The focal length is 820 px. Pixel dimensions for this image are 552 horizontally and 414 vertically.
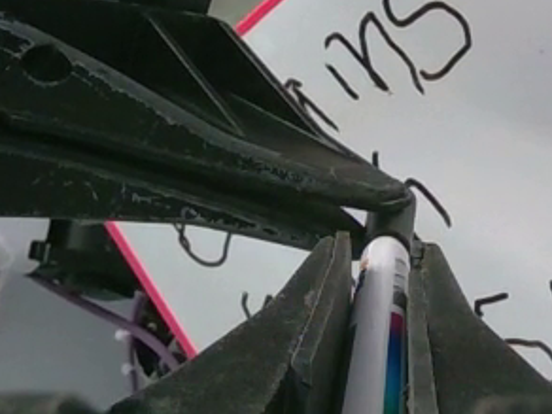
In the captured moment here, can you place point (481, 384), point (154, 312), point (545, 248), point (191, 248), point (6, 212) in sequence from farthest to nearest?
point (154, 312)
point (191, 248)
point (545, 248)
point (6, 212)
point (481, 384)

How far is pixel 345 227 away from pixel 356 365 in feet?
0.26

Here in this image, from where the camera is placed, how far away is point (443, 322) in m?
0.10

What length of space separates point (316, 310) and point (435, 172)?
272 mm

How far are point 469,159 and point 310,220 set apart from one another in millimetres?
191

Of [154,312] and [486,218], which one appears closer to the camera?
[486,218]

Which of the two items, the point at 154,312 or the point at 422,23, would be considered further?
the point at 154,312

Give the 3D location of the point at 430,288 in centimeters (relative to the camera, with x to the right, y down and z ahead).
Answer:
(2.2, 1.2, 11.6)

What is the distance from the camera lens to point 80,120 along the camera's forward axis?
179 millimetres

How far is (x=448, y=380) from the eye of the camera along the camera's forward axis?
0.273 feet

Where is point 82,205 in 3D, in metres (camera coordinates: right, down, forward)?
(-0.041, -0.001, 0.188)

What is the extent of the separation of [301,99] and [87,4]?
20.6cm

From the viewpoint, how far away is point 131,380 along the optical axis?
2.333 feet

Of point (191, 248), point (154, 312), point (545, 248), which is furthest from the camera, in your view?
point (154, 312)

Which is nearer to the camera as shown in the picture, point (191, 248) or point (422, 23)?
point (422, 23)

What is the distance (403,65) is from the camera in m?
0.37

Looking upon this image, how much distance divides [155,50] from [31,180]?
0.05 metres

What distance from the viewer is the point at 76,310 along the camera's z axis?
0.81 meters

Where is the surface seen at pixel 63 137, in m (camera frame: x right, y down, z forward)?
(-0.044, -0.015, 0.184)

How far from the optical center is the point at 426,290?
0.11 meters

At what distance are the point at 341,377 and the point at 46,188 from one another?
9.9 cm

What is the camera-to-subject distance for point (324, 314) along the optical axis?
10.8cm

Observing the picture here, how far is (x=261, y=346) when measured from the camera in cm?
9.7
